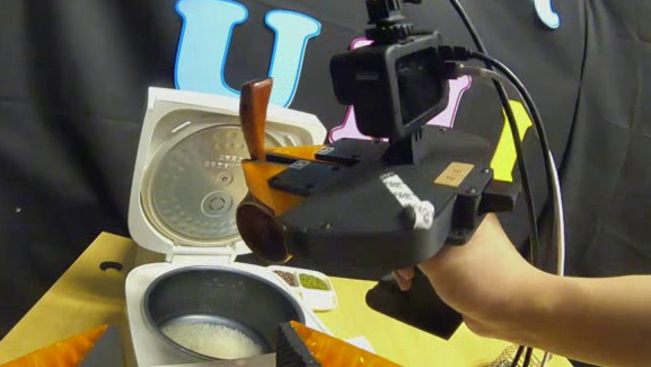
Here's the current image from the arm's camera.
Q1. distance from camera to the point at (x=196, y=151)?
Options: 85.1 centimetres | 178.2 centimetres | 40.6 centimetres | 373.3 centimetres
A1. 40.6 centimetres

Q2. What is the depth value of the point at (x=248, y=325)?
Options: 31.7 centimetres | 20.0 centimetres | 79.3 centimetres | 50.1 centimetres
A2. 50.1 centimetres

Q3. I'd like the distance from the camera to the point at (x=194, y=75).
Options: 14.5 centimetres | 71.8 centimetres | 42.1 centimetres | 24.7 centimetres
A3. 71.8 centimetres

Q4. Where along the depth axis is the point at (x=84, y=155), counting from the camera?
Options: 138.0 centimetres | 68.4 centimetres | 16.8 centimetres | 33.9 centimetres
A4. 68.4 centimetres

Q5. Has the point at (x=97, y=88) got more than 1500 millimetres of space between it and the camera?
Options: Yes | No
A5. No

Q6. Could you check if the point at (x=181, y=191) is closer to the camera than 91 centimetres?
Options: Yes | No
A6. Yes

